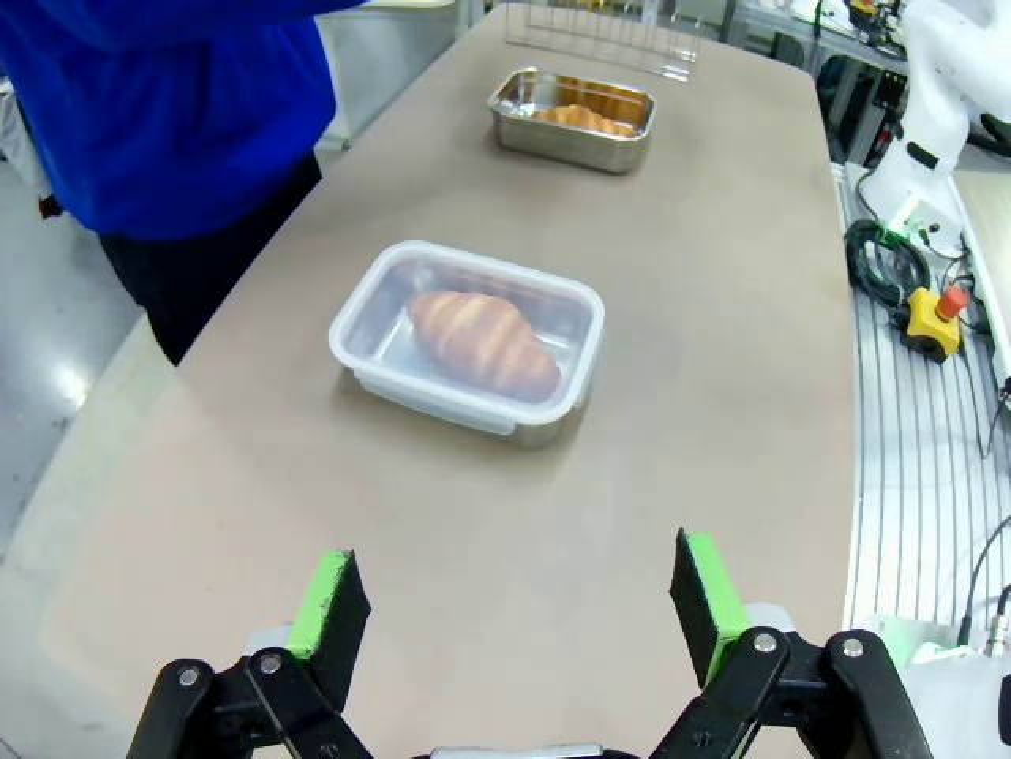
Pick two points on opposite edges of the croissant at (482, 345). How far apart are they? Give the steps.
Actual size: about 7.1 cm
Edge pixels: (455, 373), (518, 309)
Apparent size = sqrt((518 - 455)^2 + (373 - 309)^2) = 90 px
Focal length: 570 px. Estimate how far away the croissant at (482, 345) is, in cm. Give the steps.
Distance from the camera = focal length * actual size / apparent size = 570 * 7.1 / 90 = 45.0 cm
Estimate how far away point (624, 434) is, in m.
0.44
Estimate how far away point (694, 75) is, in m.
0.78
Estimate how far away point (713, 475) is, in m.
0.42
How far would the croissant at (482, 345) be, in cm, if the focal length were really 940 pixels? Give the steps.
Distance from the camera = focal length * actual size / apparent size = 940 * 7.1 / 90 = 74.2 cm
